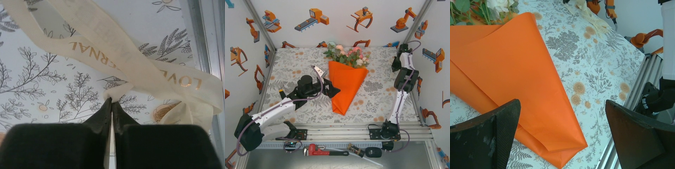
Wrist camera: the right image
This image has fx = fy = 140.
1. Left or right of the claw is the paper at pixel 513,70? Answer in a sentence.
For alignment with the paper at pixel 513,70, the direction of travel is left.
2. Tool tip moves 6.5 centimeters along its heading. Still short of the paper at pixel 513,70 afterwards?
Yep
